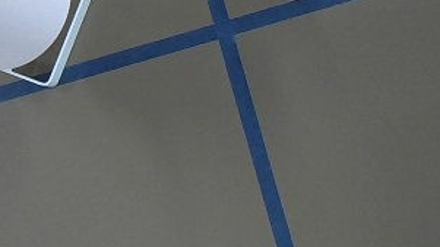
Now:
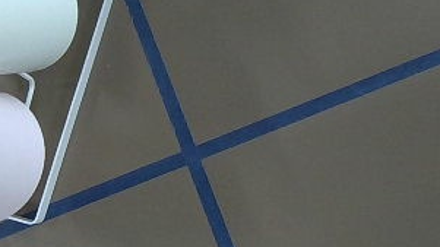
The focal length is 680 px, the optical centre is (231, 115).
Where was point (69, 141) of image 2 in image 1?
[91, 2]
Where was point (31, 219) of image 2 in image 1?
[44, 81]
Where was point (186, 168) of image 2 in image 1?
[217, 43]
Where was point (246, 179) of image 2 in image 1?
[281, 60]
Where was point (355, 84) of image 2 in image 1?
out of view
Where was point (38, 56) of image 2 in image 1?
out of view
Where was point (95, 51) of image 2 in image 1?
out of view
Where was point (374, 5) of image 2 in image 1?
out of view
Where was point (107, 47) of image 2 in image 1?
out of view
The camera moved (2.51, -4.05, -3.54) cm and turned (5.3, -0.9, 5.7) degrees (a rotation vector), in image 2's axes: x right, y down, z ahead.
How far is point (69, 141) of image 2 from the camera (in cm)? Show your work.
Same point in image 1: (91, 2)
Lens distortion: small
Corrected for the turn = (91, 2) rotated by (-5.3, 0.9, -5.7) degrees = (96, 80)
Parallax in y = 80 − 141 = -61 px
Pixels from centre = 80 − 115 = -35 px
Depth = (focal length × move down − pixels from centre × move ahead) / parallax = (680 × (-4.05) − (-35) × (-3.54)) / (-61) = (-2754 − 123.9) / (-61) = -2877.9 / (-61) = 47.2 cm
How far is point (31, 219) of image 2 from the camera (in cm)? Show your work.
Same point in image 1: (44, 81)
Lens distortion: small
Corrected for the turn = (44, 81) rotated by (-5.3, 0.9, -5.7) degrees = (56, 162)
Parallax in y = 162 − 219 = -57 px
Pixels from centre = 162 − 115 = 47 px
Depth = (focal length × move down − pixels from centre × move ahead) / parallax = (680 × (-4.05) − 47 × (-3.54)) / (-57) = (-2754 − (-166.38)) / (-57) = -2587.62 / (-57) = 45.4 cm
